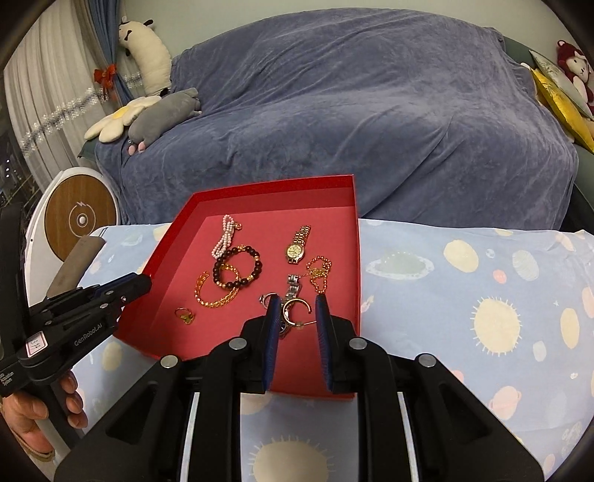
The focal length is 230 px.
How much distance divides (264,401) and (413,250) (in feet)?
0.709

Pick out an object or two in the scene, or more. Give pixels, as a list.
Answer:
- gold chain bracelet (215, 303)

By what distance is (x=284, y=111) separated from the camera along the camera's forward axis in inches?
27.50

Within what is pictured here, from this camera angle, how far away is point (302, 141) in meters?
0.633

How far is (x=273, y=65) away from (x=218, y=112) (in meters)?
0.345

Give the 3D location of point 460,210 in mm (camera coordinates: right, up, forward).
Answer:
(512, 96, 580)

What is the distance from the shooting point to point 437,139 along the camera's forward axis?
52.0 centimetres

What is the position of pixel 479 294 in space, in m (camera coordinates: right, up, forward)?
(0.191, -0.057, 0.178)

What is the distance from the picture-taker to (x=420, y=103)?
589 millimetres

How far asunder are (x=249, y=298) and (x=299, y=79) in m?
0.957

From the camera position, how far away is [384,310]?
0.638 feet

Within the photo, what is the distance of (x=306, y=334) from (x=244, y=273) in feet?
0.351

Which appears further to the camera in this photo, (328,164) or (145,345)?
(328,164)

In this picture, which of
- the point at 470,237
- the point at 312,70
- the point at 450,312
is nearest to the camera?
the point at 450,312

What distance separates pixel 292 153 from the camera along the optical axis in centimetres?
65.7

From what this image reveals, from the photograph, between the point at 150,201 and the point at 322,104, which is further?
the point at 150,201

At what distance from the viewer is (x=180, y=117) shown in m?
0.938

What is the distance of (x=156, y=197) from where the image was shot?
88.7 centimetres
